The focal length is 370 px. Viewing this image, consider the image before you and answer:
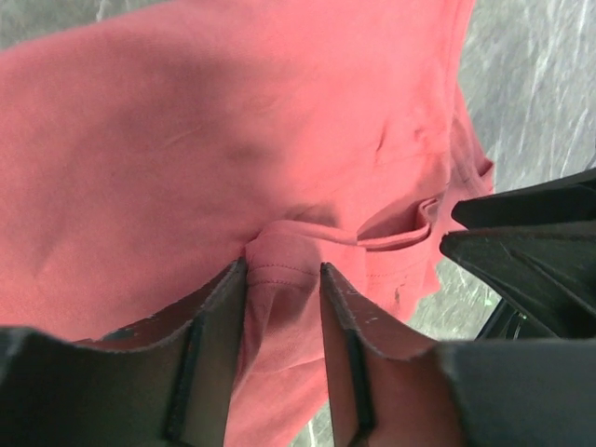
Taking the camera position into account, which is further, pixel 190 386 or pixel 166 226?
pixel 166 226

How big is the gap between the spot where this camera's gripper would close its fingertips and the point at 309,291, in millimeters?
16

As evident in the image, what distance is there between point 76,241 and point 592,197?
234mm

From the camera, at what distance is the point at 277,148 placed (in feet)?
0.521

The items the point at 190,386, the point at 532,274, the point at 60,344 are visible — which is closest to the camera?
the point at 60,344

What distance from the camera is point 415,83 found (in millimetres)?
197

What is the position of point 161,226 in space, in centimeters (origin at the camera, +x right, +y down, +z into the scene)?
(-5.1, 0.0, 13.6)

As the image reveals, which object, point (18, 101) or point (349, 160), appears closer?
point (18, 101)

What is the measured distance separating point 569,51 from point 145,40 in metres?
0.407

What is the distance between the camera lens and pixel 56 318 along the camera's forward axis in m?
0.122

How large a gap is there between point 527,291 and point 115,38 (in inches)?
8.09

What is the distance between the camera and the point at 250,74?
13.4 cm

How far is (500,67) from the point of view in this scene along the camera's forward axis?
276 millimetres

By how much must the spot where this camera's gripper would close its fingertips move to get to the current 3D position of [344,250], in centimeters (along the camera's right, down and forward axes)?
(2.8, -0.6, 2.1)

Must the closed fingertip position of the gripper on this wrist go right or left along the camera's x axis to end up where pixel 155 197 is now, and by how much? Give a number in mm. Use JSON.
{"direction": "left", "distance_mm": 45}

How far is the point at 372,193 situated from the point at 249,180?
0.248ft

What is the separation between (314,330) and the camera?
0.540 ft

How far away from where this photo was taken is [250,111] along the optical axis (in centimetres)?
14.3

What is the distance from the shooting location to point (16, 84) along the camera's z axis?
0.317 feet

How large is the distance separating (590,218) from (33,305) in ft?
0.831

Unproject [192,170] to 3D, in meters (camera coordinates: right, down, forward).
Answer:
(-0.040, -0.021, 0.138)

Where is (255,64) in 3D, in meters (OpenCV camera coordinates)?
(-0.015, -0.059, 0.133)

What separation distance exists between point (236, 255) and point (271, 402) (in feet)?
0.325

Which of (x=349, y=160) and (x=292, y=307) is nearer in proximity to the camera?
(x=292, y=307)

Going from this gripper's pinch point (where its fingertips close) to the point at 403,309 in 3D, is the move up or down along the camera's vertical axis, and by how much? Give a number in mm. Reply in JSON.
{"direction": "down", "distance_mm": 34}

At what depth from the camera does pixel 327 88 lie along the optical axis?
0.530ft

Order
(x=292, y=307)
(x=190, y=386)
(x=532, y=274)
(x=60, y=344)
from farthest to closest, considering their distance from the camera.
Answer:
(x=532, y=274) → (x=292, y=307) → (x=190, y=386) → (x=60, y=344)
